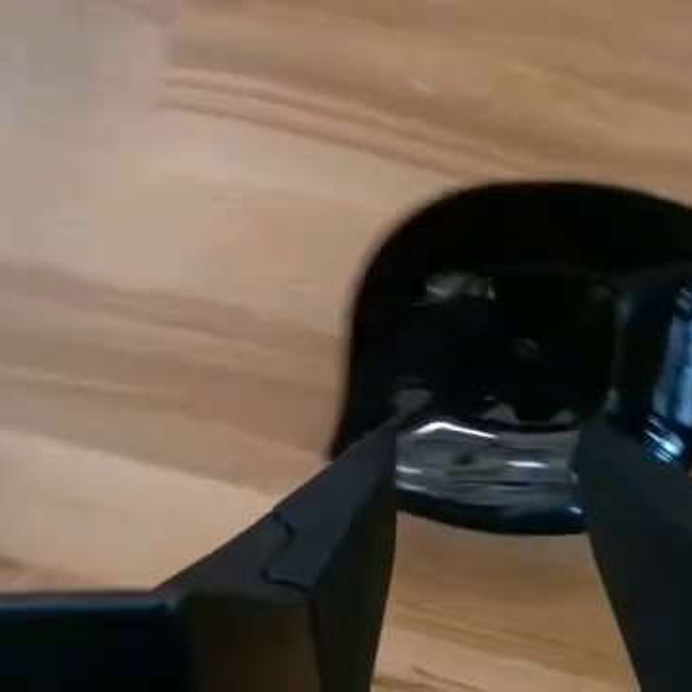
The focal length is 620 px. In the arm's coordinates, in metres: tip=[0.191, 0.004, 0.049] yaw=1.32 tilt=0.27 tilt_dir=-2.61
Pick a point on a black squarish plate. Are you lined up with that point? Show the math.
Black squarish plate: pixel (552, 329)
Spot straight below the gripper: (518, 387)
Gap right in the image ≈ 0.009 m
Gap up in the image ≈ 0.015 m
Image right, in the arm's axes = (cos(yaw), sin(yaw)) = (cos(1.32), sin(1.32)) = (0.248, 0.969)
Image up, in the arm's axes = (-sin(yaw), cos(yaw)) = (-0.969, 0.248)
Move = gap right * image right + gap up * image up = 0.009 * (0.248, 0.969) + 0.015 * (-0.969, 0.248) = (-0.012, 0.012) m
Target = tip + move = (0.191, 0.004) + (-0.012, 0.012) = (0.179, 0.016) m
Length of the move = sqrt((-0.012)^2 + 0.012^2) = 0.017 m
Lined up (within 0.02 m)? 0.017 < 0.02, so yes
